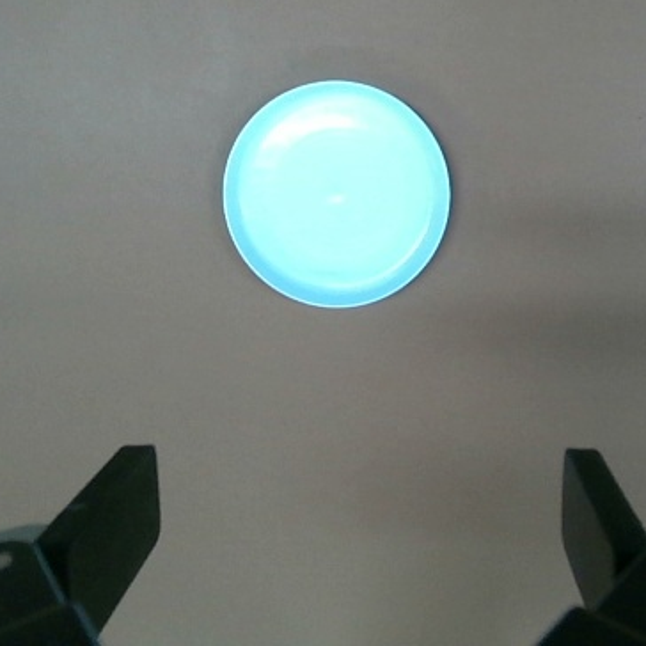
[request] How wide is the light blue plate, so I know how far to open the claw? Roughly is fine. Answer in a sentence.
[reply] Edge to edge, the light blue plate spans 19 cm.
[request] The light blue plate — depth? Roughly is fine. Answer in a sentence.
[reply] Measured from the camera, the light blue plate is 58 cm away.
